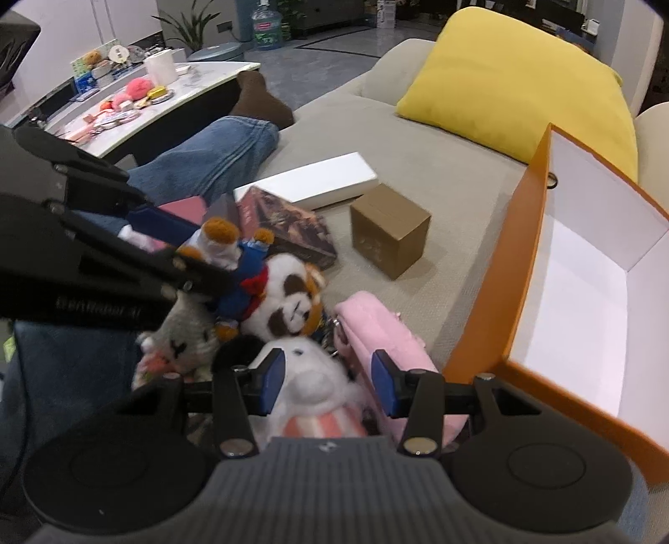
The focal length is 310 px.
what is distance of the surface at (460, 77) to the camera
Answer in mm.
384 mm
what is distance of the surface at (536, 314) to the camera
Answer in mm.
254 mm
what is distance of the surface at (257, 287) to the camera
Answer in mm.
189 mm
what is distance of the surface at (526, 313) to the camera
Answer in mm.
256 mm
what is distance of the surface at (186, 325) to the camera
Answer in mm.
175 mm
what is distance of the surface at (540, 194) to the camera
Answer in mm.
185 mm
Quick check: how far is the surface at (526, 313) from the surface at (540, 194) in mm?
121 mm
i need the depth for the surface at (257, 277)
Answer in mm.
189 mm
